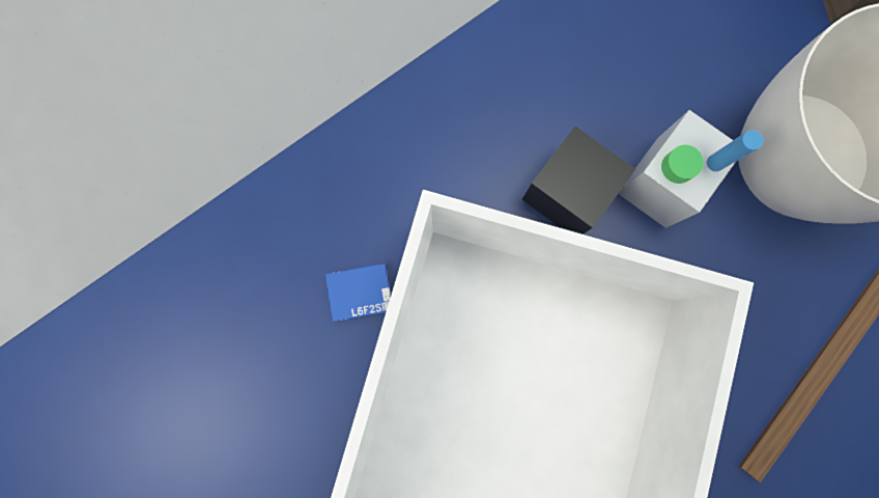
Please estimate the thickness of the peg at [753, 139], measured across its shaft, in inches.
0.6

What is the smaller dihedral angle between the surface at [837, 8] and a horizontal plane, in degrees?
90

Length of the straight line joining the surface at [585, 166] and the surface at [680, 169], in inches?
2.9

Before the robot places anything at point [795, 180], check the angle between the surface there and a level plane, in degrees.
86

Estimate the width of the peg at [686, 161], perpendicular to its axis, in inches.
1.1

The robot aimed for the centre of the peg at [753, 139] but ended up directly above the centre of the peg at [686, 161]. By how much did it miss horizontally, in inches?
1.2

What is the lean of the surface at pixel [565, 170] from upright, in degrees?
90

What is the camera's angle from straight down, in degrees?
8

